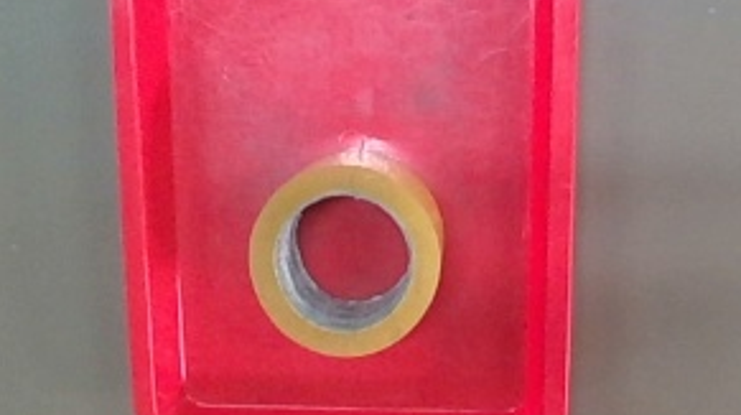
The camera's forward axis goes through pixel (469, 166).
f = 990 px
Q1. Where would the tape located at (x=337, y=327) be in the camera's coordinate system (x right, y down, z forward)? Give x, y, z in inches.
A1. (-3.1, 3.7, 22.8)

